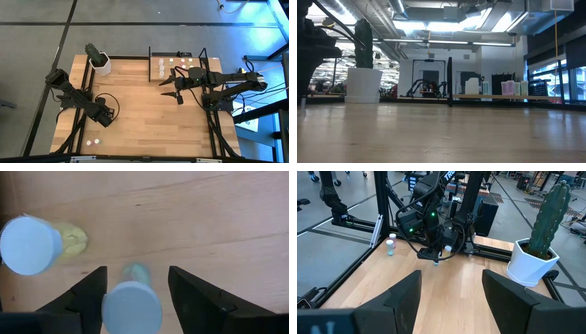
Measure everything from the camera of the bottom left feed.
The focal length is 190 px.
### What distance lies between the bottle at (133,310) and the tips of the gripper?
Approx. 3.4 centimetres

